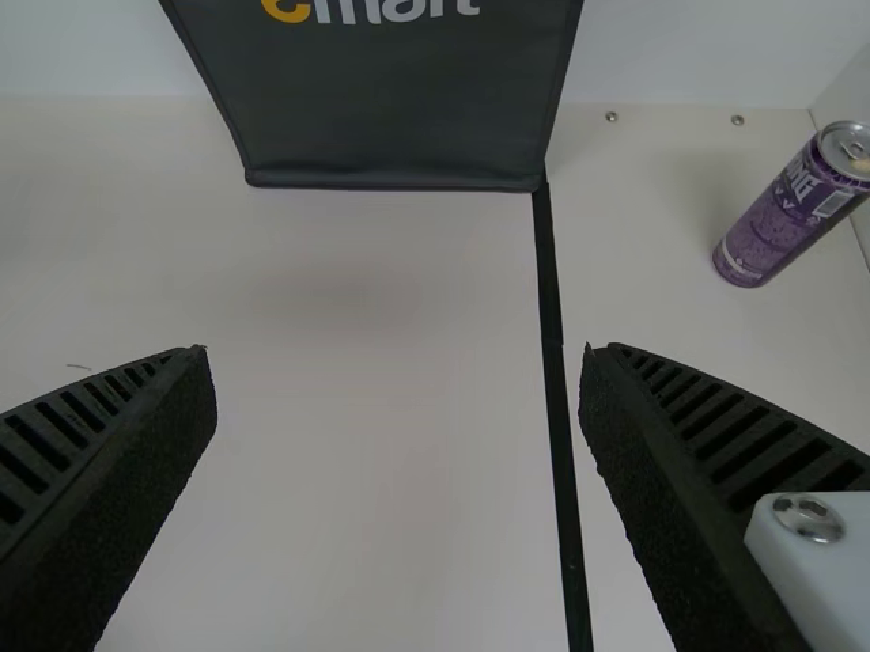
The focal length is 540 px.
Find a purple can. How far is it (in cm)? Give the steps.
Position in the image: (791, 209)
Edges: (774, 179), (827, 232)
Span in pixels = sqrt((827 - 774)^2 + (232 - 179)^2) = 75 px
True span: about 5.6 cm
Distance from the camera = focal length * true span / span in pixels = 540 * 5.6 / 75 = 40.3 cm
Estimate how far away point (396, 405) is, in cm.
44.8
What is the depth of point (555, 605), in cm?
38.6
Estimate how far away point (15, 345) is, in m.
0.466
